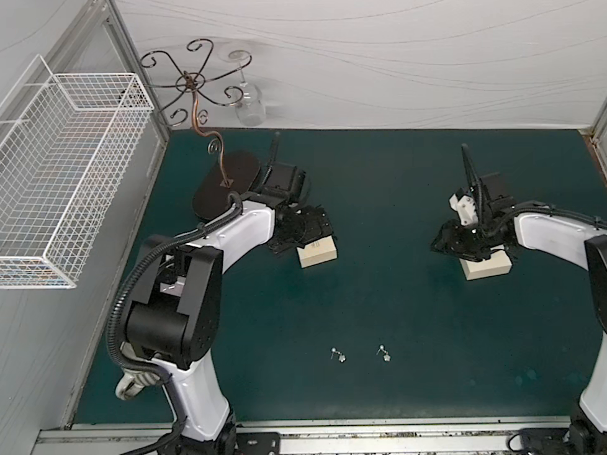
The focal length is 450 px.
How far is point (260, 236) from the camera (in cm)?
67.3
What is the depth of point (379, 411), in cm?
79.8
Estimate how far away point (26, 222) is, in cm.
67.5
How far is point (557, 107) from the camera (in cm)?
121.0
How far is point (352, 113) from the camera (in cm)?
122.3
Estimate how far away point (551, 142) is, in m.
1.248
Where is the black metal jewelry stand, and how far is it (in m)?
(192, 81), 0.884 m
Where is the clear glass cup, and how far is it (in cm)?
(251, 110), 101.5 cm
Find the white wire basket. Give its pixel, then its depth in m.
(29, 203), 0.695 m
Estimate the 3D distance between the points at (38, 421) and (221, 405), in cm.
39.1
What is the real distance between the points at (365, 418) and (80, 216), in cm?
57.0
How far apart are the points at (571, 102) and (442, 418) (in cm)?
85.9
